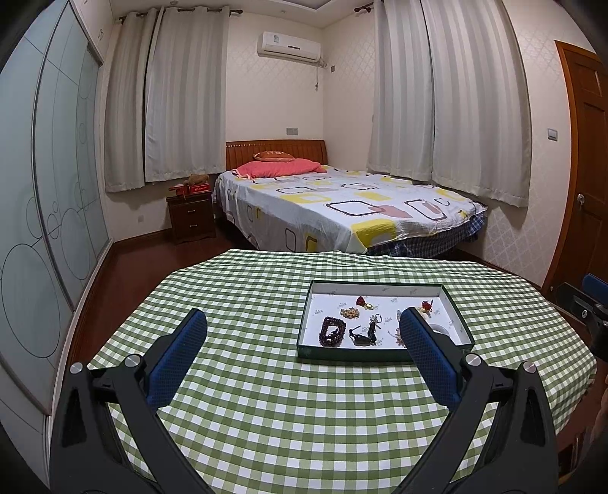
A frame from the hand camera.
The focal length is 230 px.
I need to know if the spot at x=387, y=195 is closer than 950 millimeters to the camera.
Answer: no
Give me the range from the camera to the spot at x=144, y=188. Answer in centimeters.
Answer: 195.8 centimeters
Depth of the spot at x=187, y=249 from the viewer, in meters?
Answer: 1.935 meters
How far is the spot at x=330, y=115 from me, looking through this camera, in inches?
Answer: 107.3 inches
